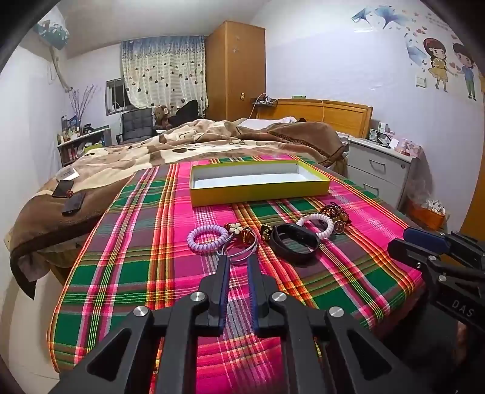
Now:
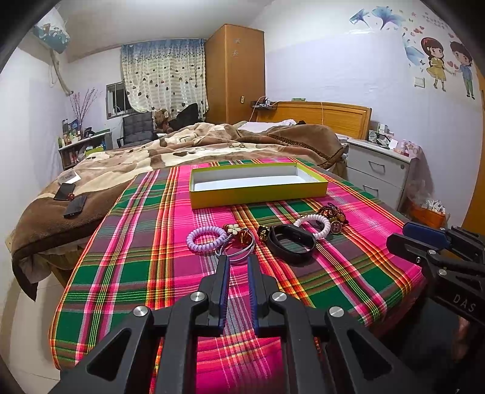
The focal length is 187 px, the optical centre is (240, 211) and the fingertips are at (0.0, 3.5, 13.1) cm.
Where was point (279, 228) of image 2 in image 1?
[282, 227]
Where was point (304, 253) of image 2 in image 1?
[308, 253]
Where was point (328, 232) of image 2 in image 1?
[331, 232]
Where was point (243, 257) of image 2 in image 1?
[246, 257]
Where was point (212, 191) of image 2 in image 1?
[212, 189]
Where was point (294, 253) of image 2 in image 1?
[297, 253]
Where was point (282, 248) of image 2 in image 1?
[285, 248]
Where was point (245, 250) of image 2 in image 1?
[247, 250]
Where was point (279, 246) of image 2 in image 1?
[282, 246]
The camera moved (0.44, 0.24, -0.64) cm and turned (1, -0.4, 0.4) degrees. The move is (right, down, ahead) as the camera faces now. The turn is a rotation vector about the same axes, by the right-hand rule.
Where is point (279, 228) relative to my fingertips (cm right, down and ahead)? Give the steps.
In image 1: (282, 227)
Lens distortion: small
Corrected for the turn = (282, 227) rotated by (-1, 0.4, -0.4) degrees = (284, 230)
Parallax in x = 284 - 279 = 5 px, too small to triangulate
Estimated depth ≈ 25.1 cm
Right of the camera = (x - centre x) × depth / focal length = (279 - 240) × 25.1 / 187 = 5.2 cm
Down from the camera = (y - centre y) × depth / focal length = (228 - 211) × 25.1 / 187 = 2.3 cm
Offset = (right, down, depth) - fingertips = (5.2, 2.3, 25.1) - (0.0, 3.5, 13.1) = (5.2, -1.2, 12.0) cm
Between the fingers? no
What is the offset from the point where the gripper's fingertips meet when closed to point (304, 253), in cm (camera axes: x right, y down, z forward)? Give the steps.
In image 1: (308, 253)
Lens distortion: small
Corrected for the turn = (308, 253) rotated by (-1, 0.4, -0.4) degrees = (310, 256)
Parallax in x = 310 - 304 = 6 px, too small to triangulate
Estimated depth ≈ 20.4 cm
Right of the camera ≈ 7.5 cm
Down from the camera ≈ 4.8 cm
Offset = (right, down, depth) - fingertips = (7.5, 4.8, 20.4) - (0.0, 3.5, 13.1) = (7.5, 1.3, 7.3) cm
Between the fingers? no
